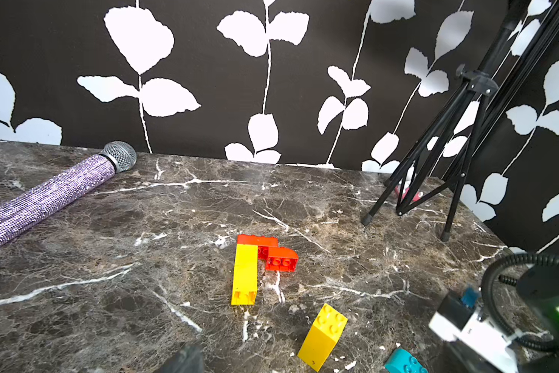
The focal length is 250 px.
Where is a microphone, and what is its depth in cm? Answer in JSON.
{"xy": [25, 207], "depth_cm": 33.0}
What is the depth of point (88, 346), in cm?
27.1
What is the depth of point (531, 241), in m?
0.692
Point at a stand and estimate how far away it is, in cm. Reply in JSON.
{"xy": [478, 85], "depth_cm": 43.8}
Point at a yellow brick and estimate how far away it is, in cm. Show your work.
Location: (329, 323)
Edges: (309, 330), (335, 345)
Span in the image = √((335 - 309)² + (345 - 330)²) = 30 px
True span ≈ 3.2 cm
Distance = focal length · true span / span in the image = 250 · 3.2 / 30 = 26.7 cm
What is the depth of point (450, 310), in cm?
29.3
